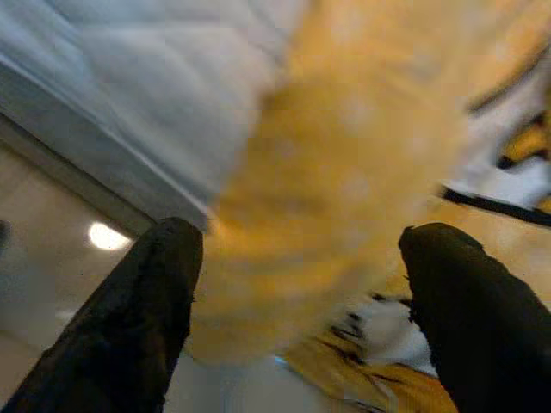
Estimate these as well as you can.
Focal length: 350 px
[request] Identify the one closer to the camera: the spot at pixel (76, 70) or the spot at pixel (89, 306).
[reply] the spot at pixel (89, 306)
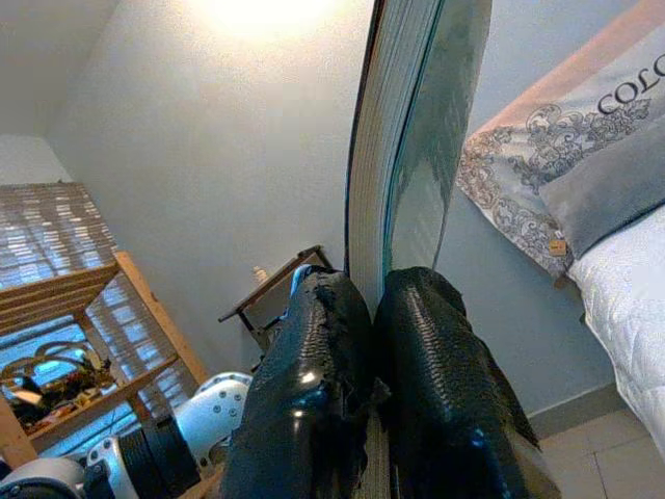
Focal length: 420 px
[request] Identify the one closer to the camera: the spot at pixel (360, 315) or the spot at pixel (572, 282).
[reply] the spot at pixel (360, 315)
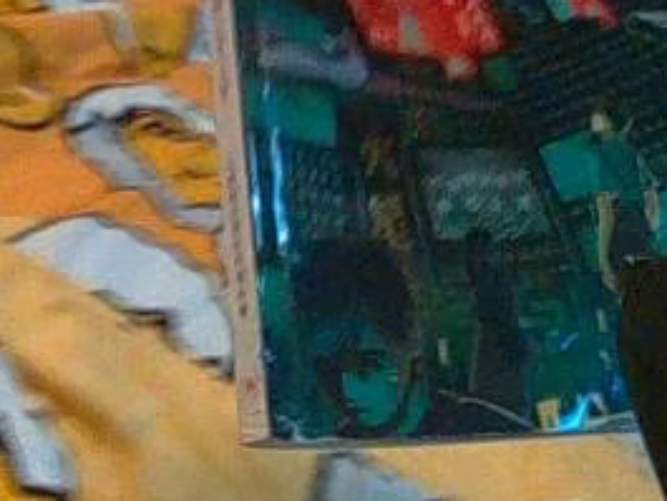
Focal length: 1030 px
[request] Identify the one closer to the camera: the book at (474, 66) or the spot at pixel (265, 489).
[reply] the book at (474, 66)
